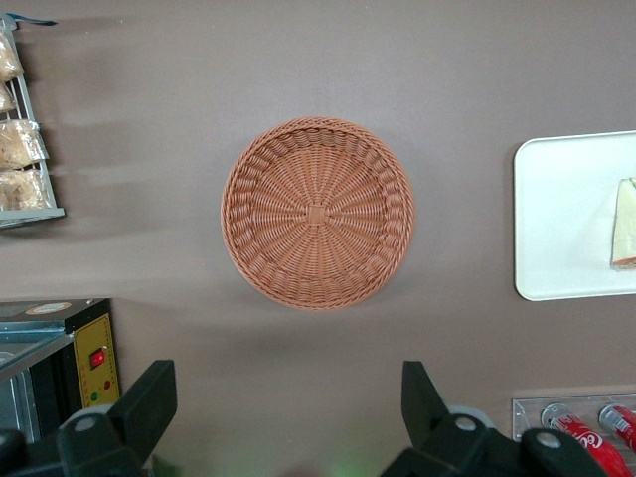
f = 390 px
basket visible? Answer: Yep
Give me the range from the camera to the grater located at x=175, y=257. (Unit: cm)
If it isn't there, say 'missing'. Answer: missing
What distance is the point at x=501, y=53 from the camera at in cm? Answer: 60
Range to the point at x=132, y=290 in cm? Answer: 67
